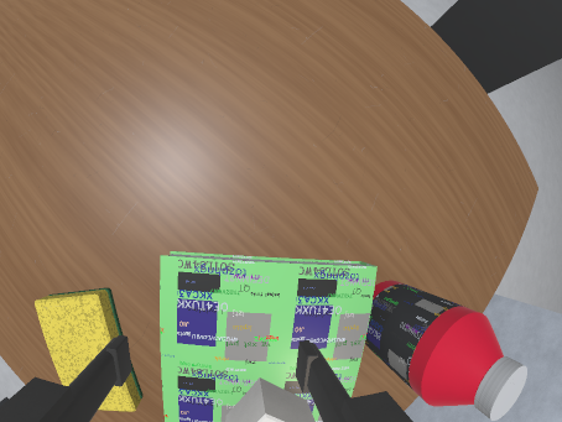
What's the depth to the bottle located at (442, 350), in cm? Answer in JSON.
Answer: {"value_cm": 11.0}
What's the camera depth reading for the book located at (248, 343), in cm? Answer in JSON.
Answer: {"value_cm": 16.4}
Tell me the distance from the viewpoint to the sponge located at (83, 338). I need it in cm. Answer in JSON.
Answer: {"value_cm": 14.5}
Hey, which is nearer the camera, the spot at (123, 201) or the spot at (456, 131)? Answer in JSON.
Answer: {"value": "spot at (123, 201)"}
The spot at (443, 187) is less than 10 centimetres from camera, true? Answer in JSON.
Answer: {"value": false}
